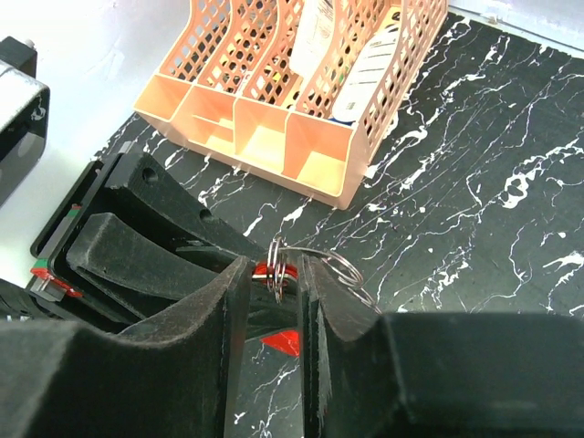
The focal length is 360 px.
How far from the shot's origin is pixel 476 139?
0.421 meters

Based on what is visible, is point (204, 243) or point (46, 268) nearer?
point (46, 268)

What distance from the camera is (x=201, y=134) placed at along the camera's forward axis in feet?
1.712

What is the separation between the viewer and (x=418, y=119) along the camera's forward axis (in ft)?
1.491

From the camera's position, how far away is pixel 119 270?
0.434ft

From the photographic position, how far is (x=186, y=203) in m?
0.165

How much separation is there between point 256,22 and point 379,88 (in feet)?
0.850

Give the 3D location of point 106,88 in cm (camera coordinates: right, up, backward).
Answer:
(-32.1, 23.0, -61.3)

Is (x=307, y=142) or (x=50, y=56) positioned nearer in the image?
(x=307, y=142)

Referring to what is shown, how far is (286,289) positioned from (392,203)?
0.938 feet

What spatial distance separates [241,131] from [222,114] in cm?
6.3

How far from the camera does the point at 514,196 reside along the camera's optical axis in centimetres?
38.5

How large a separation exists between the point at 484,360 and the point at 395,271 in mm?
383

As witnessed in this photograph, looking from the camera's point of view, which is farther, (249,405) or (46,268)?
(249,405)

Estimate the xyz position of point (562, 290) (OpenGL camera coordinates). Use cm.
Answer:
(26.0, -6.6, -34.2)

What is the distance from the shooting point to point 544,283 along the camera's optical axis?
0.349 metres

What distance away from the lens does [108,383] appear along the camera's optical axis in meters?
0.038
